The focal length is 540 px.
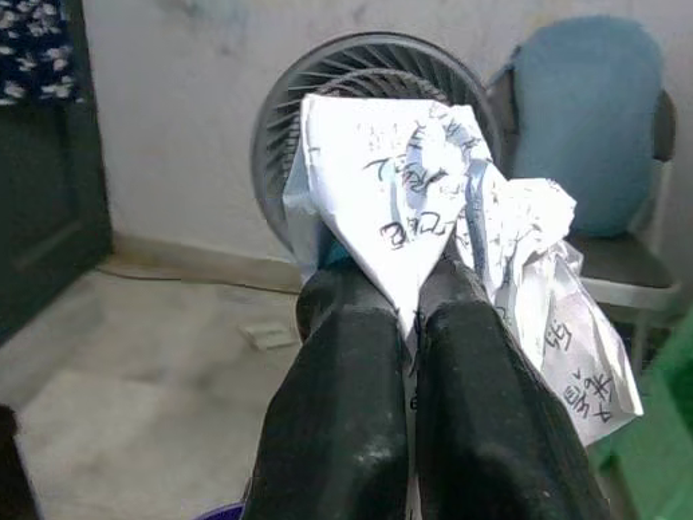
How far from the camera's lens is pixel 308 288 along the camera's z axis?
0.283 feet

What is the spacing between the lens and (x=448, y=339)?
6.6 centimetres

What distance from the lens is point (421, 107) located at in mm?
95

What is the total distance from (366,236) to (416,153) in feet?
0.061

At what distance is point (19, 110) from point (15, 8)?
0.209 meters

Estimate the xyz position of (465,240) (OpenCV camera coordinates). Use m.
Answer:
(0.022, -0.004, 0.101)

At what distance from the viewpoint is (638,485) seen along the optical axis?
90.5 cm

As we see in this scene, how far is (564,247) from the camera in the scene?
117mm

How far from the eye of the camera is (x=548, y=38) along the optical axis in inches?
42.87

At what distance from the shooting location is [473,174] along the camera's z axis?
0.105 meters

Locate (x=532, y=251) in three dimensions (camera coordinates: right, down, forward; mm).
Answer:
(39, -2, 111)

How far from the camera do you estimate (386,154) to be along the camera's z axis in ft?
0.288

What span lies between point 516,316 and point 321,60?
0.463 metres

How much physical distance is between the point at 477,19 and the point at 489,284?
1199 mm

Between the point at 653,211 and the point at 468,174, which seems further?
the point at 653,211

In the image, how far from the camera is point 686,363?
89.3 centimetres

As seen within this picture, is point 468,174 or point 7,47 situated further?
point 7,47

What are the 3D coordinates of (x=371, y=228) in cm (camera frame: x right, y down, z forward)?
(0.4, -0.5, 8.2)

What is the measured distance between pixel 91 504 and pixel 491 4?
121.7 cm

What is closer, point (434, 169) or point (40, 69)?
point (434, 169)

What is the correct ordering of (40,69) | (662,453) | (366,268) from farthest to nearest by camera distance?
(40,69)
(662,453)
(366,268)

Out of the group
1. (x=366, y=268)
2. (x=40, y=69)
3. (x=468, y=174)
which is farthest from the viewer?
(x=40, y=69)

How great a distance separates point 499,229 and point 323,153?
0.042 meters
